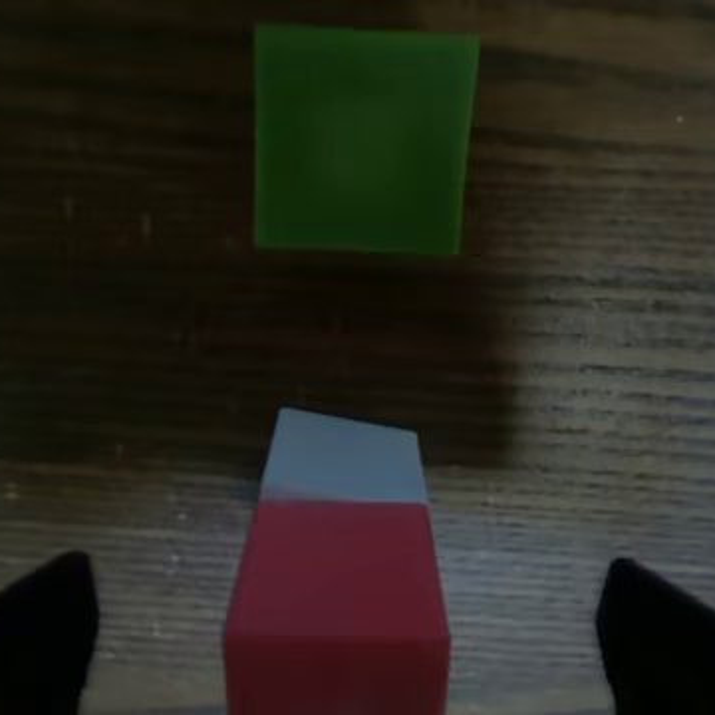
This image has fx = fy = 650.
Up or down in my own frame, to aim at the green cube? Tell me briefly.
Answer: Needs to go up.
Sideways move to line up with the green cube, please. Tell me briefly.
Answer: Approximately 0.2 cm right.
In the direction the gripper is pointing, how far off is the green cube? Tell me briefly.
Answer: Estimated 1.2 cm.
